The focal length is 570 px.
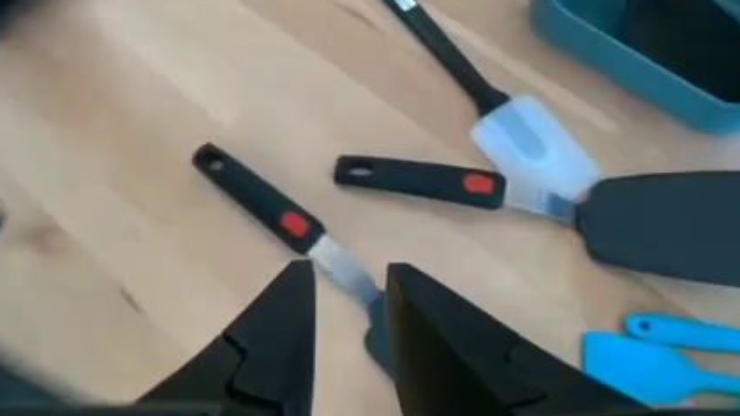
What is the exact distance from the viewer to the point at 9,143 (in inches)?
16.98

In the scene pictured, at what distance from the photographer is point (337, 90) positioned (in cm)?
44.8

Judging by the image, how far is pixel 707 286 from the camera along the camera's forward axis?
40.2 centimetres

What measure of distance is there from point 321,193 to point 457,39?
168 mm

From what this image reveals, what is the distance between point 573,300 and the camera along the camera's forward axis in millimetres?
397

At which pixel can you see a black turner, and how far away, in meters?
(695, 226), 0.386 meters

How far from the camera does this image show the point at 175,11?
47.4cm

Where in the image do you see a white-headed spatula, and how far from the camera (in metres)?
[501,115], 0.436 metres

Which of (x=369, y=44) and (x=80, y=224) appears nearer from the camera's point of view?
(x=80, y=224)

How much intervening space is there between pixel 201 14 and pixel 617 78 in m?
0.33

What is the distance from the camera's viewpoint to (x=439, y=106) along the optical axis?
1.457 ft

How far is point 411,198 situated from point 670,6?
241 mm

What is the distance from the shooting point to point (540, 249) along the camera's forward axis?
409mm

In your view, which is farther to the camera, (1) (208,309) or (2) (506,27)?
(2) (506,27)

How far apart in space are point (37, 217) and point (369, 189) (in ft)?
0.83

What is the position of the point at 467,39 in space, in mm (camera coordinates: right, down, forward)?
(77, -134, 464)

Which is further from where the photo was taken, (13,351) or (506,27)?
(506,27)

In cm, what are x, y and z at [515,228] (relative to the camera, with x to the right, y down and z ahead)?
(10.0, 1.4, 41.4)

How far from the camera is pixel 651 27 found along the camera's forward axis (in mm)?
443

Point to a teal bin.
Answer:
[652,74]
